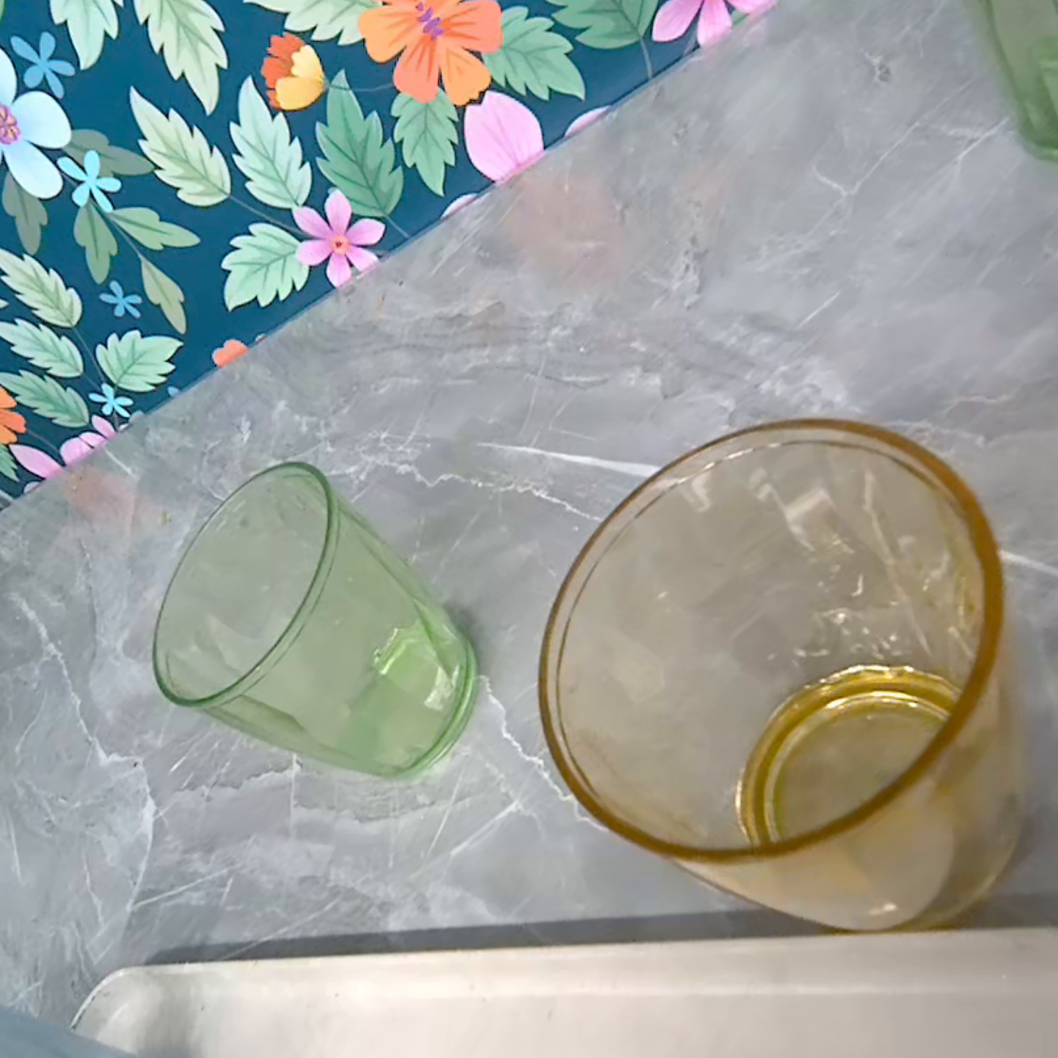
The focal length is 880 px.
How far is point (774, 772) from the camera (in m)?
0.235
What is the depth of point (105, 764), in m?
0.478
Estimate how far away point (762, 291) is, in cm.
32.0
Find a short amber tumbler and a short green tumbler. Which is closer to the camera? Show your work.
Short amber tumbler: at (783, 665), depth ≈ 22.8 cm
Short green tumbler: at (304, 626), depth ≈ 25.6 cm
Depths: 22.8 < 25.6
Closer to the camera: short amber tumbler
